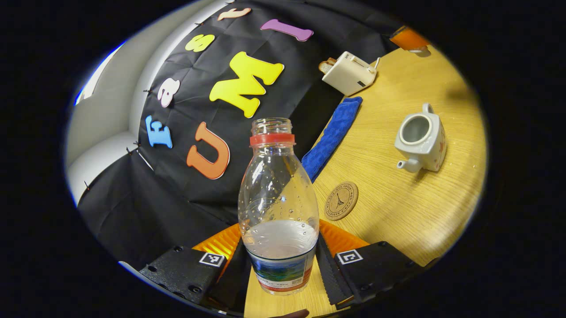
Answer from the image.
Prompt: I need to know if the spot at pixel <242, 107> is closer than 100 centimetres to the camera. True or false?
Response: True.

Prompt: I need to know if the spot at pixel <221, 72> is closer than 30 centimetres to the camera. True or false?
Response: False.

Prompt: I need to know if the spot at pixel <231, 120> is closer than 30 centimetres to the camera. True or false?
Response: False.

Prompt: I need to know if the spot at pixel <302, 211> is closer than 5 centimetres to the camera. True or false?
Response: False.

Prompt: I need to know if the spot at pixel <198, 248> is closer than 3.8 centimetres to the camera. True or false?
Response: False.

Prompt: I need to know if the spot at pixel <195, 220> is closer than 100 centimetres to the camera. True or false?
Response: True.

